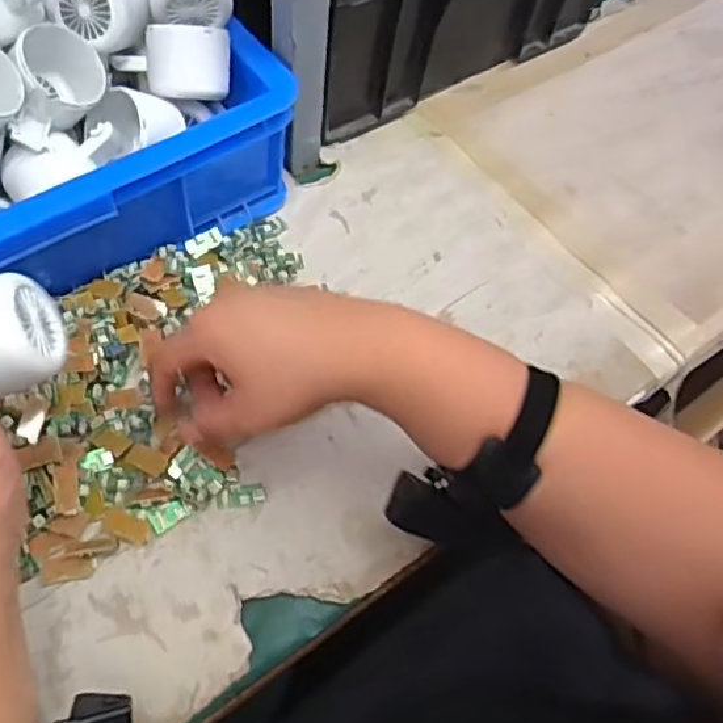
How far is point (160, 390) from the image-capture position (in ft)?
1.449

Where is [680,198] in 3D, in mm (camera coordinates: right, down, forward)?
(285, -146, 668)

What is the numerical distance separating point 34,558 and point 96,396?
11.0cm

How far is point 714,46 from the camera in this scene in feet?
2.539

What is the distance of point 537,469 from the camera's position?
0.401m

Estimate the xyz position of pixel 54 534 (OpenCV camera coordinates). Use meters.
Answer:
(-0.192, 0.108, 0.450)

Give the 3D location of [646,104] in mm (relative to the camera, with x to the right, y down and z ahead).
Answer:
(278, -252, 726)

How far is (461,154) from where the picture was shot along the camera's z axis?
661 millimetres

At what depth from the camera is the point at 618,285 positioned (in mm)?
600

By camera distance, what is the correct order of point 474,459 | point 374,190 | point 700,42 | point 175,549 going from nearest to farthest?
point 474,459
point 175,549
point 374,190
point 700,42

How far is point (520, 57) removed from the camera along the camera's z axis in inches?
28.83

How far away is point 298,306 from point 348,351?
3.8 cm

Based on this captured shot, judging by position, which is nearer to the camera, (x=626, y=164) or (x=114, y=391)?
(x=114, y=391)

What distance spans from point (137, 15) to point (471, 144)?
0.316 meters

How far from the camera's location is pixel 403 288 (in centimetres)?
57.7

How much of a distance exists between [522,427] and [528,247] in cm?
25.5

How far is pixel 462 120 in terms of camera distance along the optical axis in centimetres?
68.4

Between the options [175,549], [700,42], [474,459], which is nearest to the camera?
[474,459]

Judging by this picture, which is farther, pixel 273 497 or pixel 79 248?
pixel 79 248

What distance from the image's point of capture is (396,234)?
606 millimetres

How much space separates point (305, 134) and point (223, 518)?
31.7cm

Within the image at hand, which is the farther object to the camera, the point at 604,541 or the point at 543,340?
the point at 543,340

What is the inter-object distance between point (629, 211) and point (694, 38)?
0.921ft
